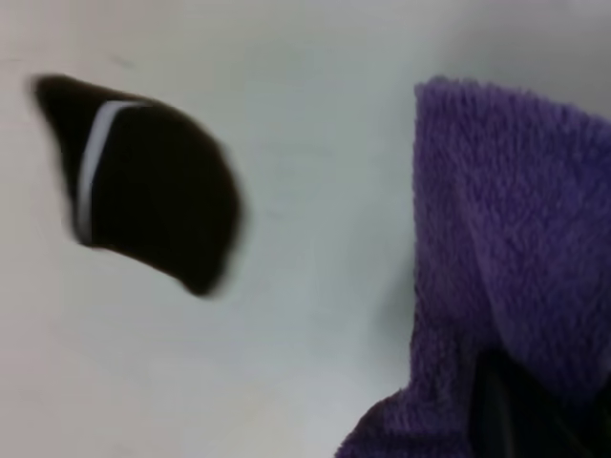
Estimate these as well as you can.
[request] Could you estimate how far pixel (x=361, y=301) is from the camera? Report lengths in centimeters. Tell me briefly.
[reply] 20.9 centimetres.
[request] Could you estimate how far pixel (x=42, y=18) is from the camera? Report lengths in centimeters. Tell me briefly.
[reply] 22.0 centimetres.
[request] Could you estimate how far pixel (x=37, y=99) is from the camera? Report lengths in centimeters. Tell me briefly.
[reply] 22.6 centimetres.
